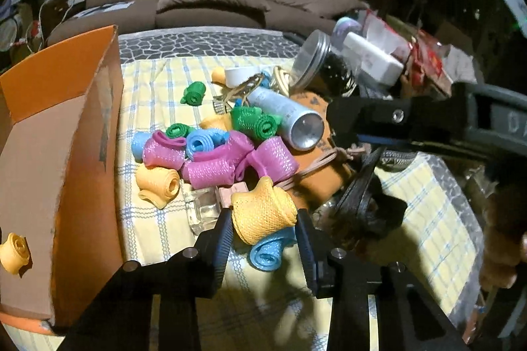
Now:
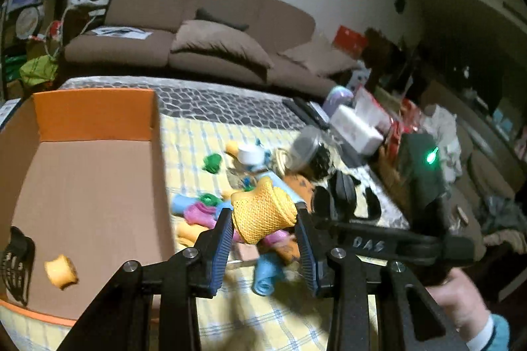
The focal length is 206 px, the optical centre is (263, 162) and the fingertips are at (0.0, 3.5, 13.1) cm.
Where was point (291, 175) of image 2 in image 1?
[297, 93]
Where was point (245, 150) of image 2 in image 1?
[234, 69]
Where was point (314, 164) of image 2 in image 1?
[326, 75]
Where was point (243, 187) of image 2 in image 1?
[231, 110]
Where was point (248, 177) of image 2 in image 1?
[239, 99]
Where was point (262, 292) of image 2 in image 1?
[263, 267]
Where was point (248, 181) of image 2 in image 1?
[238, 103]
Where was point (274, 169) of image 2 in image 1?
[275, 89]
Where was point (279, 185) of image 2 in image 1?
[282, 103]
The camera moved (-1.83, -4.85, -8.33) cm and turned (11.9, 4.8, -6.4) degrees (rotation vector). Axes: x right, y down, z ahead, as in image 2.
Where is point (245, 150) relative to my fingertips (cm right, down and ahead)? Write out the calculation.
Match in image 1: (234, 69)
Lens distortion: too large to triangulate
Estimated depth ≈ 33.1 cm
Right of the camera = (x - centre x) * depth / focal length = (245 - 263) * 33.1 / 206 = -2.9 cm
Down from the camera = (y - centre y) * depth / focal length = (150 - 162) * 33.1 / 206 = -1.9 cm
Offset = (right, down, depth) - fingertips = (-2.9, -1.9, 33.1) - (0.0, 3.5, 13.1) = (-2.9, -5.4, 20.0) cm
Between the fingers? no
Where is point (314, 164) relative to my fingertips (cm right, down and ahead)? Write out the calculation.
Match in image 1: (326, 75)
Lens distortion: too large to triangulate
Estimated depth ≈ 31.2 cm
Right of the camera ≈ 7.9 cm
Down from the camera ≈ 0.3 cm
Offset = (right, down, depth) - fingertips = (7.9, 0.3, 31.2) - (0.0, 3.5, 13.1) = (7.9, -3.2, 18.1) cm
Between the fingers? no
